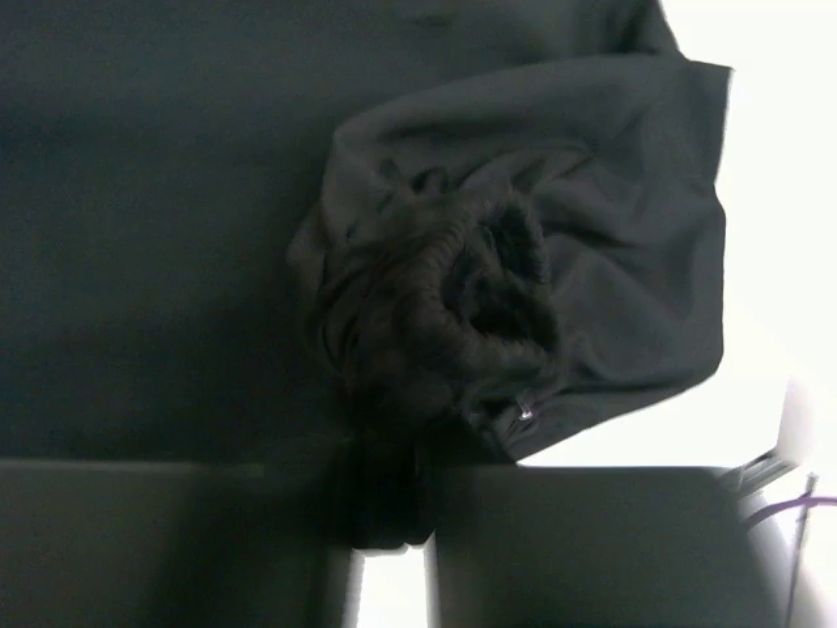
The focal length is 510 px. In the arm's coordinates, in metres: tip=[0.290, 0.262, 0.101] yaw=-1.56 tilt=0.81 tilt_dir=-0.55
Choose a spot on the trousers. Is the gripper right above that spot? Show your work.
Trousers: pixel (433, 302)
Spot straight below the gripper: (312, 323)
Offset right in the image ~ -0.001 m
Offset up in the image ~ 0.026 m
Image right, in the arm's axes = (cos(yaw), sin(yaw)) = (cos(-1.56), sin(-1.56)) = (0.011, -1.000)
Image up, in the arm's axes = (-sin(yaw), cos(yaw)) = (1.000, 0.011)
Move = offset right * image right + offset up * image up = -0.001 * (0.011, -1.000) + 0.026 * (1.000, 0.011) = (0.026, 0.001) m
Target = tip + move = (0.290, 0.262) + (0.026, 0.001) = (0.316, 0.263) m
Distance to move = sqrt(0.026**2 + 0.001**2) = 0.026 m
Lined up (within 0.02 m)? 0.026 >= 0.02, so no
